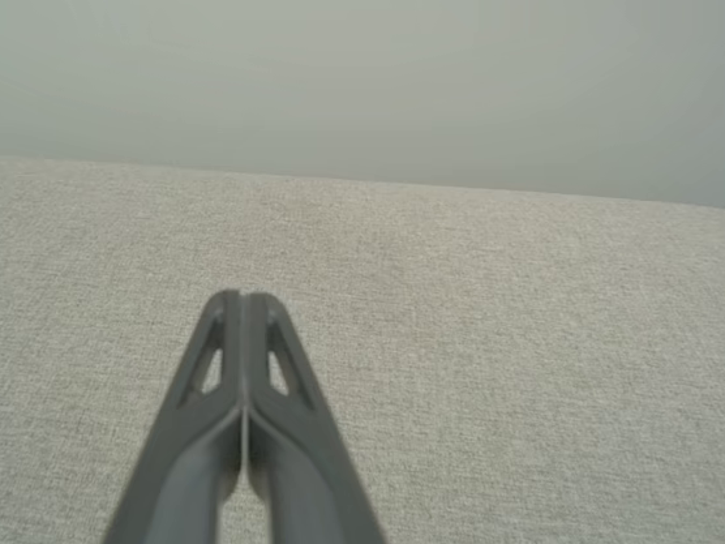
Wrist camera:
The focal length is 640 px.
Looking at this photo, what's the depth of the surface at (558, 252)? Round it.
It's roughly 41 cm from the lens.
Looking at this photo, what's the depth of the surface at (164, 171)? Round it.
It's roughly 45 cm from the lens.
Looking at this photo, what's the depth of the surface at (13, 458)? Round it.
It's roughly 23 cm from the lens.
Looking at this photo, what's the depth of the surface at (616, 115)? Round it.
It's roughly 66 cm from the lens.
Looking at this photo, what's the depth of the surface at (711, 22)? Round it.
It's roughly 60 cm from the lens.
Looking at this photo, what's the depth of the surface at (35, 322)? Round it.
It's roughly 28 cm from the lens.
